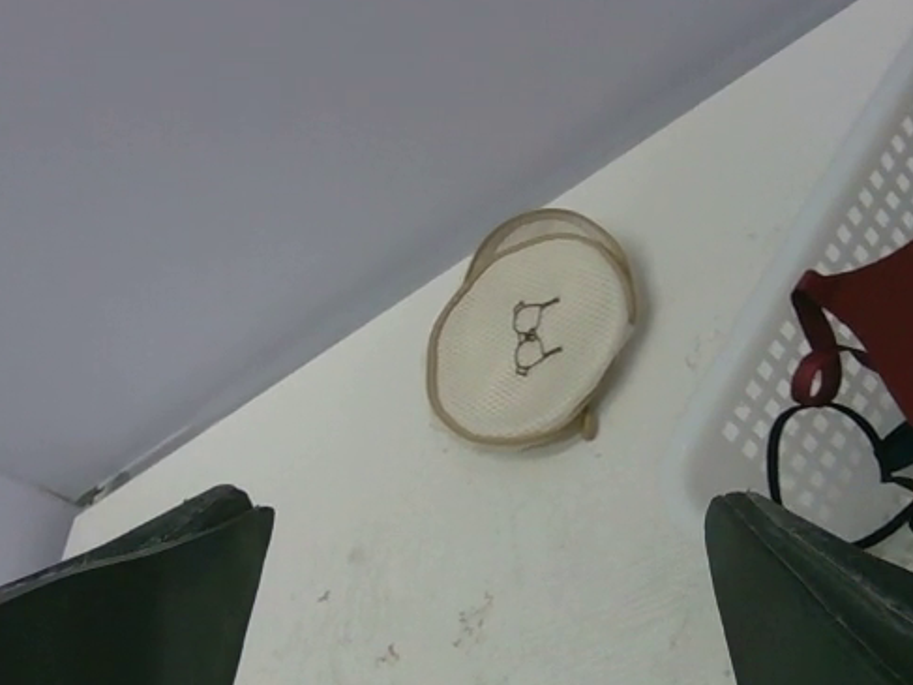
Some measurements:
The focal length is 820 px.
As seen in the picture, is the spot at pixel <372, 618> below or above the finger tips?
Below
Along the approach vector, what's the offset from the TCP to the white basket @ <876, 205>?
21.6 cm
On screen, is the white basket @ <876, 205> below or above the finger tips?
Above
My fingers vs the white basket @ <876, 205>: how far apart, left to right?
Right by 17.1 cm
